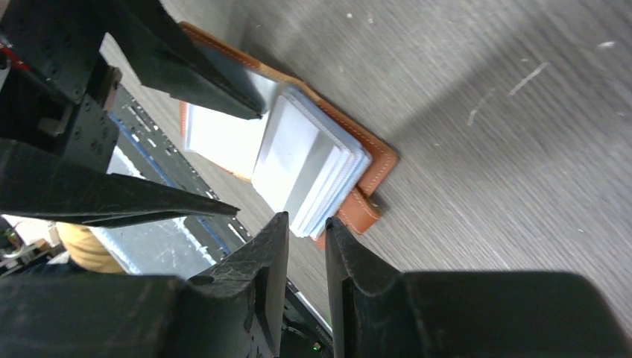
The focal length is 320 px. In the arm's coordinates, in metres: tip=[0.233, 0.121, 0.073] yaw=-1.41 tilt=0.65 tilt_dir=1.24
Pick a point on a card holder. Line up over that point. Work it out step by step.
Card holder: pixel (358, 212)
Where the gripper would land: (358, 171)
Offset right in the picture ≈ 0.001 m
Offset up in the picture ≈ -0.031 m
Picture right, in the arm's axes = (cos(yaw), sin(yaw)) = (cos(-1.41), sin(-1.41)) = (0.160, -0.987)
Picture up, in the arm's axes = (-sin(yaw), cos(yaw)) = (0.987, 0.160)
Move = offset right × picture right + offset up × picture up = 0.001 × (0.160, -0.987) + (-0.031) × (0.987, 0.160) = (-0.030, -0.006) m
Goal = tip + move = (0.233, 0.121) + (-0.030, -0.006) = (0.203, 0.115) m
Length of the move = √((-0.030)² + (-0.006)²) = 0.031 m
Already lined up (within 0.02 m)? 0.031 ≥ 0.02, so no
